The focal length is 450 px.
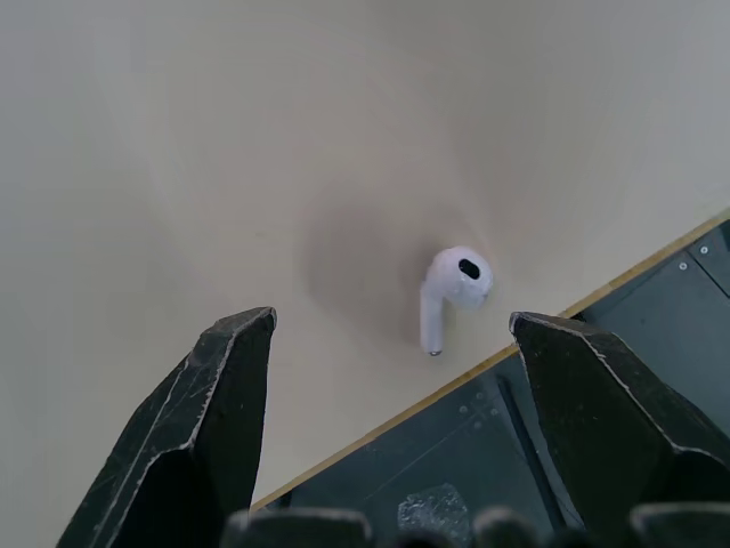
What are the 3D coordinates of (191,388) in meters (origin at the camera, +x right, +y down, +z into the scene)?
(-0.027, 0.017, 0.067)

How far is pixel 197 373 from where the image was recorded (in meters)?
0.070

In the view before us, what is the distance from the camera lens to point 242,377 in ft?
0.251

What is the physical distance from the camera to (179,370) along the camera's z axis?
0.071m

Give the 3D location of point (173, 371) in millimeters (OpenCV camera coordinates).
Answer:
(-32, 15, 71)

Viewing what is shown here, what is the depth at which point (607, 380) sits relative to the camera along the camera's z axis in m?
0.069

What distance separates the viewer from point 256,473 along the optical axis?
0.265ft

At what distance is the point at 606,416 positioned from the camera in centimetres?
6.9

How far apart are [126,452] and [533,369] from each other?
0.253 ft

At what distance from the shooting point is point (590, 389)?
0.073 m

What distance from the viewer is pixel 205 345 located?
0.250 ft

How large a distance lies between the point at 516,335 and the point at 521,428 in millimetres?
866
